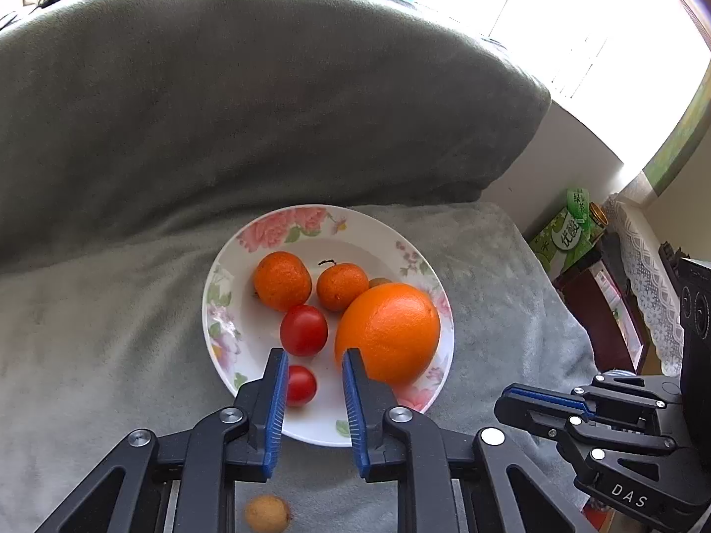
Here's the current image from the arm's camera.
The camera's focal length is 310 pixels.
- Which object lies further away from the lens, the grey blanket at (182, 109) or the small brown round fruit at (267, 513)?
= grey blanket
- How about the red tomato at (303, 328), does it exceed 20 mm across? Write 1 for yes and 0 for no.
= 1
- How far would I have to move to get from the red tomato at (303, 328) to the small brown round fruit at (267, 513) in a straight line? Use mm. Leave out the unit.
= 114
